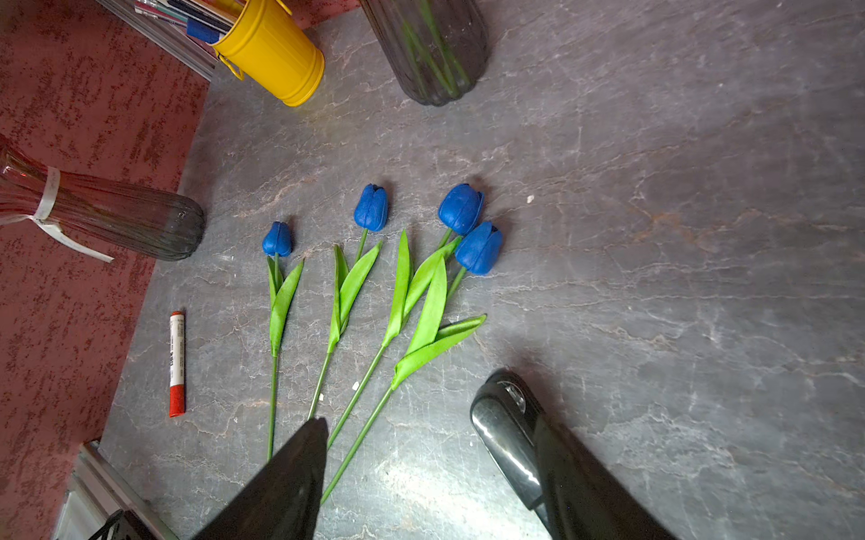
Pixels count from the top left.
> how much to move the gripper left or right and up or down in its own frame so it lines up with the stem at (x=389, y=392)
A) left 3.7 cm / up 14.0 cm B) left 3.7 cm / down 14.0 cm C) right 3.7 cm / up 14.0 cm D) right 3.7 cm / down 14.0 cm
B) left 3.7 cm / down 14.0 cm
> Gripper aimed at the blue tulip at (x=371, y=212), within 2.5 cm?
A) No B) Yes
A) No
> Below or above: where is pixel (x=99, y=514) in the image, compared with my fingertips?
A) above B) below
B) below
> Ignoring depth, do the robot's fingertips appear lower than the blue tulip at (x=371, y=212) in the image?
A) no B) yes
B) yes
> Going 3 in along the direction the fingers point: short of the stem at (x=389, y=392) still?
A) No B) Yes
B) Yes
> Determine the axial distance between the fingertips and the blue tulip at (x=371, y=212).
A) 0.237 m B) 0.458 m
A) 0.237 m
